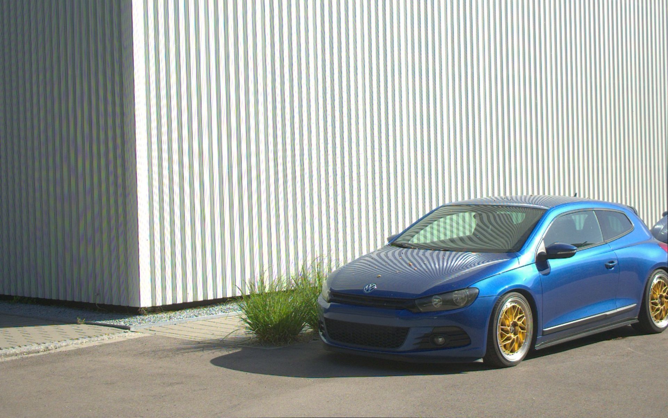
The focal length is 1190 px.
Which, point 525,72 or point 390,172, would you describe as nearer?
point 390,172

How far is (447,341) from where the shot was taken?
30.6ft

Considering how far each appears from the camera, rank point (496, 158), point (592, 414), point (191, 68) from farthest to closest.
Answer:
point (496, 158)
point (191, 68)
point (592, 414)

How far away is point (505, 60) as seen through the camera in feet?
58.3

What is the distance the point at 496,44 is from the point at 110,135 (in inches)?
266

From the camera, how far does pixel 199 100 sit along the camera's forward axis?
44.5 feet

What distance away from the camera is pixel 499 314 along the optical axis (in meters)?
9.52

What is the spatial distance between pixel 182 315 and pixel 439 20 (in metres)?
5.99

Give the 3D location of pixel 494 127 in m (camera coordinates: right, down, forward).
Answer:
(2.40, -1.13, 17.62)

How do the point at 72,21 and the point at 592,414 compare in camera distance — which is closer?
the point at 592,414

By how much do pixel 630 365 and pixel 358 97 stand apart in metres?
6.43

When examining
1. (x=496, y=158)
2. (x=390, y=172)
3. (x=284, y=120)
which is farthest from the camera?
(x=496, y=158)

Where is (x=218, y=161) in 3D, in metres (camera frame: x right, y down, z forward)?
(-1.31, -0.50, 13.77)

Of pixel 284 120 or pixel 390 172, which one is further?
pixel 390 172

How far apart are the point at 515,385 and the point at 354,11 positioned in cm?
746

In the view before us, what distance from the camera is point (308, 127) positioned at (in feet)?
48.7

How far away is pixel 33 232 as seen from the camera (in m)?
14.5

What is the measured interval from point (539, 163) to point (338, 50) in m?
4.68

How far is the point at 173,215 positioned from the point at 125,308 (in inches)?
46.6

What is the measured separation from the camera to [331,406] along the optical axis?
831 centimetres

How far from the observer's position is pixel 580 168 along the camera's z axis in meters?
19.2

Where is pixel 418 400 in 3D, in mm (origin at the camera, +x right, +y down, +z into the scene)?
(617, 1385, 8530)

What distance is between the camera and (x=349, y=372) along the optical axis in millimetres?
9680
